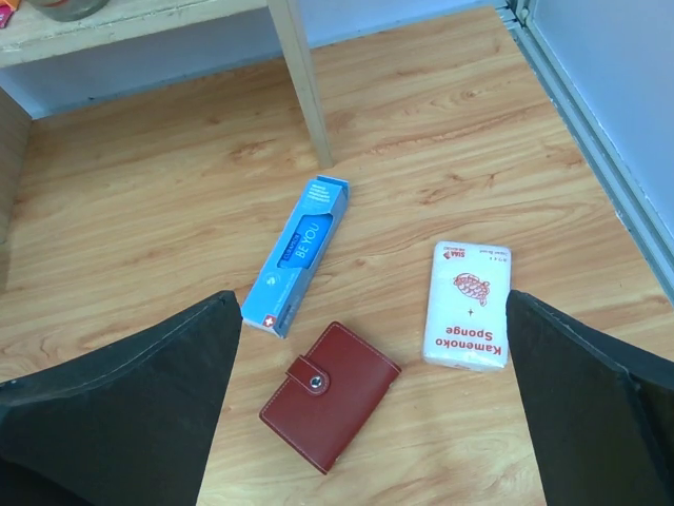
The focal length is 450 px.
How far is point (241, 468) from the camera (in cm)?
37.4
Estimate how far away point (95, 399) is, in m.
0.074
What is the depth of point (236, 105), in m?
0.576
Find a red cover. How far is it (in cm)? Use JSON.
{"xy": [316, 411], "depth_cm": 37.0}
